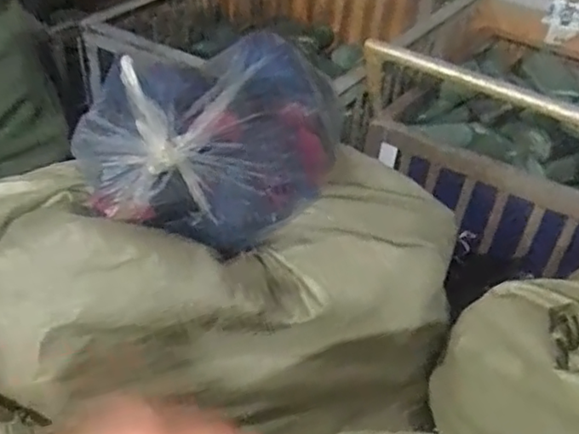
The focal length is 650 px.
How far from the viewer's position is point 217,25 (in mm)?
1884

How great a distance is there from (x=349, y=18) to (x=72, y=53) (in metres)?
0.852

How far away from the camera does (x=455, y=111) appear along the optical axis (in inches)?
54.93

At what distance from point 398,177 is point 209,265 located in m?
0.547

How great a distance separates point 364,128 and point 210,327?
641mm

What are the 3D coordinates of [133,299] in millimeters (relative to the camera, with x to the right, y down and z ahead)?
(-191, 100, 785)

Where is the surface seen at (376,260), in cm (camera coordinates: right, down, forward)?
(13.5, 6.8, 100.9)

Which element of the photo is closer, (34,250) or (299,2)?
(34,250)

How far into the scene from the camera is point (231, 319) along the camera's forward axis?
2.676ft

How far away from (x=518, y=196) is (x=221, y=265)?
635 millimetres

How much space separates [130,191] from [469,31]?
3.591 feet

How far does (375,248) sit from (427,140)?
329mm

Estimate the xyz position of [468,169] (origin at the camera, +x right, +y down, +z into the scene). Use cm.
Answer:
(33.0, -8.7, 120.3)

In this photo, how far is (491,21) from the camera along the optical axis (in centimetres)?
161.6

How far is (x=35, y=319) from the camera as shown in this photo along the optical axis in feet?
2.599

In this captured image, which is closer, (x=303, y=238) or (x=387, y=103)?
(x=303, y=238)

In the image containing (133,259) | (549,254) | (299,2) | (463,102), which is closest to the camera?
(133,259)

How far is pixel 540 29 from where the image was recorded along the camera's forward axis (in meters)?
1.615

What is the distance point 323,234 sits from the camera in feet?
3.220

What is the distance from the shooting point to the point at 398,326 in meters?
1.012

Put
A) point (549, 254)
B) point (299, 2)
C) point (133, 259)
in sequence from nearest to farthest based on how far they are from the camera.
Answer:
point (133, 259) < point (549, 254) < point (299, 2)

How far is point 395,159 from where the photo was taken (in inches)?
51.03
